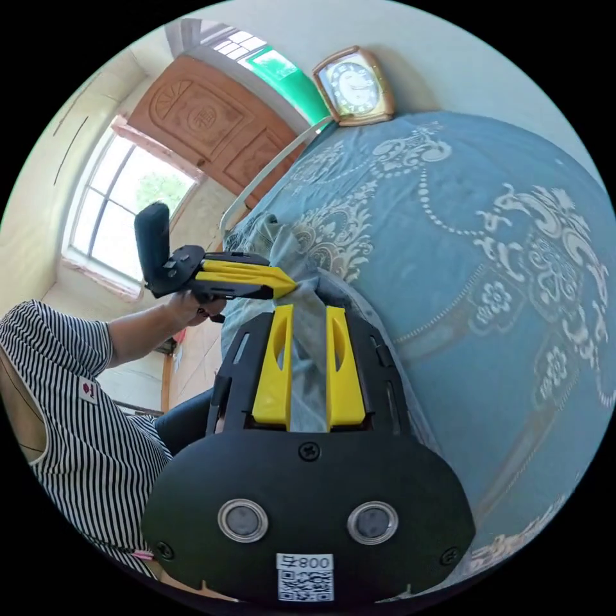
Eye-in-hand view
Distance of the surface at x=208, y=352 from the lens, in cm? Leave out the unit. 198.2
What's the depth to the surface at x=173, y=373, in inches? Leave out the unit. 111.8
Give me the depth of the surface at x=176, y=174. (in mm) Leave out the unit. 1902
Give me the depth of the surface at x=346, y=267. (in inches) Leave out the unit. 13.0
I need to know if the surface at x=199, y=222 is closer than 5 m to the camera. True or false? True
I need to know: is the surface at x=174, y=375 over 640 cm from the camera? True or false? False
